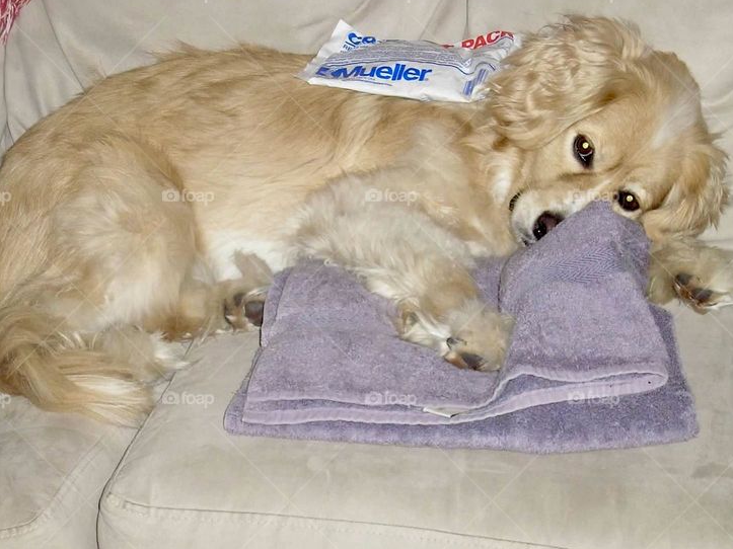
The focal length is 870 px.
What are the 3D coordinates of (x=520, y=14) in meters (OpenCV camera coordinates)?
(0.46, -0.78, 2.60)

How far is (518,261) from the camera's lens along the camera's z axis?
2.18 metres

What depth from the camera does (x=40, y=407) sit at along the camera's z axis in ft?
7.08

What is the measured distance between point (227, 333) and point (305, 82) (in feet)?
2.69

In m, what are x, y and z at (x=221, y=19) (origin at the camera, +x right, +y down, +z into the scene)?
(-0.46, -0.81, 2.74)

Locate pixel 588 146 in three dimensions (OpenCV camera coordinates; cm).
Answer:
(62, -36, 241)

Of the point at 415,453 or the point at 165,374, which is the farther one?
the point at 165,374

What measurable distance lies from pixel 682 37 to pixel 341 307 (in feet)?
4.09

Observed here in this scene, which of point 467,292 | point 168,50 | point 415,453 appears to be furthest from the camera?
point 168,50

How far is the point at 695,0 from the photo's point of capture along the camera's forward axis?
2403 millimetres

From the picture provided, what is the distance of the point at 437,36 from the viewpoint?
2.73m

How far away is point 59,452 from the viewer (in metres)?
2.04

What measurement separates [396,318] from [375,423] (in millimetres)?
453

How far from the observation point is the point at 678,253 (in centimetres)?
249

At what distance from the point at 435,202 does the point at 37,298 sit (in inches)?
45.1

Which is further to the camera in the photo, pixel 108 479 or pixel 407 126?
pixel 407 126

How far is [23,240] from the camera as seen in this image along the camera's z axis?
7.99ft

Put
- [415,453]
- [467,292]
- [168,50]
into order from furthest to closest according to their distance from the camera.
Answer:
1. [168,50]
2. [467,292]
3. [415,453]

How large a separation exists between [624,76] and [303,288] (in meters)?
1.06

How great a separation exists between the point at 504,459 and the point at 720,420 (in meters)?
0.53

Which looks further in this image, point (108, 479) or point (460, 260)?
point (460, 260)

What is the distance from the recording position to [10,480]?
195cm

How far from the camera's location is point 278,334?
2.10 metres
